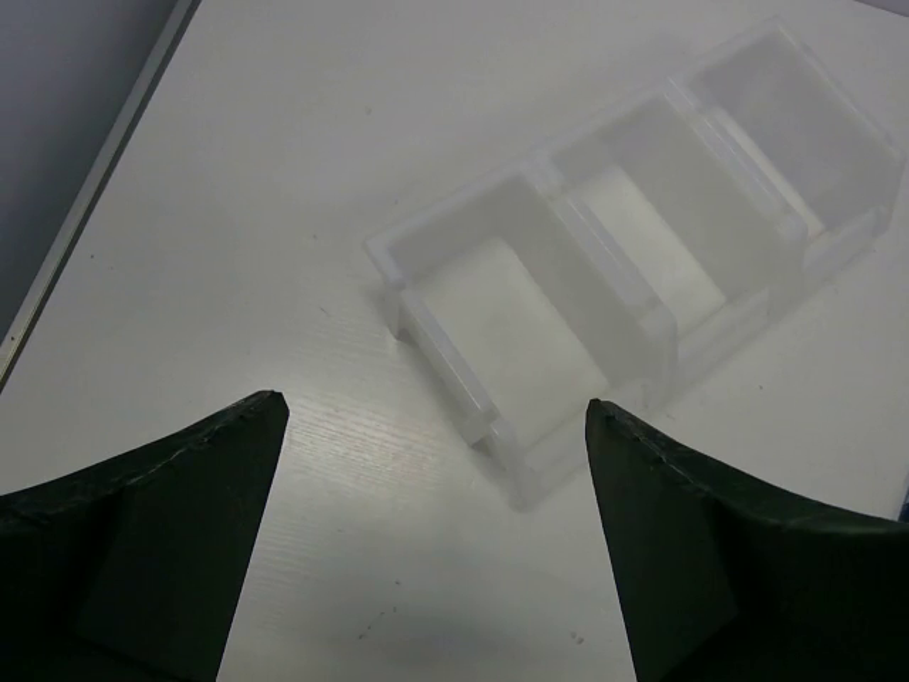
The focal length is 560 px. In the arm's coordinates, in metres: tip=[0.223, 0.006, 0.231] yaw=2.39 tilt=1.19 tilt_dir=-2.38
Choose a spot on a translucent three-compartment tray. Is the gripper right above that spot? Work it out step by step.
Translucent three-compartment tray: pixel (601, 269)
Spot straight below the gripper: (396, 476)
Gap right in the picture: about 0.114 m
Gap up in the picture: about 0.116 m
Picture right, in the arm's axes = (cos(yaw), sin(yaw)) = (cos(2.39), sin(2.39)) = (-0.731, 0.683)
Picture up, in the arm's axes = (-sin(yaw), cos(yaw)) = (-0.683, -0.731)
Move = gap right * picture right + gap up * picture up = 0.114 * (-0.731, 0.683) + 0.116 * (-0.683, -0.731) = (-0.163, -0.007) m
Target = tip + move = (0.223, 0.006) + (-0.163, -0.007) = (0.060, -0.001) m
Length of the move = sqrt((-0.163)^2 + (-0.007)^2) = 0.163 m
Lined up (within 0.02 m)? 0.163 >= 0.02, so no
